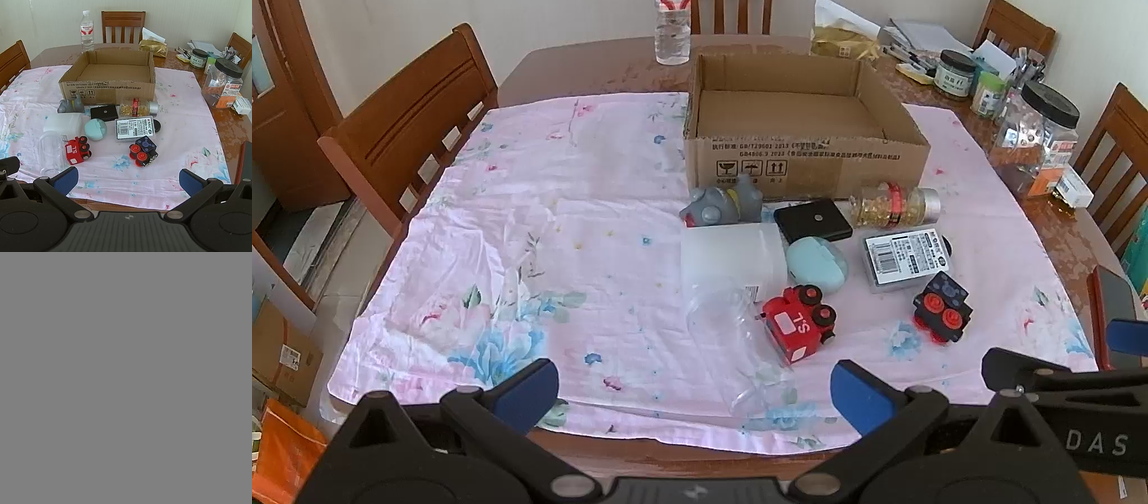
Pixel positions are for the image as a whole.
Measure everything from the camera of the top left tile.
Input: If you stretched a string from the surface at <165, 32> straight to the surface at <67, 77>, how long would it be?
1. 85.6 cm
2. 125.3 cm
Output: 2
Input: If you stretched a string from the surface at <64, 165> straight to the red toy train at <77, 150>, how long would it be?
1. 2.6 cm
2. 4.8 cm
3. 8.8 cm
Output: 2
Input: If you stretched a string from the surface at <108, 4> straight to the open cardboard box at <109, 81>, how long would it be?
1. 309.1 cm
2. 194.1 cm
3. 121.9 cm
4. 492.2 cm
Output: 3
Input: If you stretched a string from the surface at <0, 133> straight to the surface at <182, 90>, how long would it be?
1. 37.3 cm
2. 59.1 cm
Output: 2
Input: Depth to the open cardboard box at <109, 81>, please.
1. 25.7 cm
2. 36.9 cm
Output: 2
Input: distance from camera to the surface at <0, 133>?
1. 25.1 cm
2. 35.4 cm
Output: 2
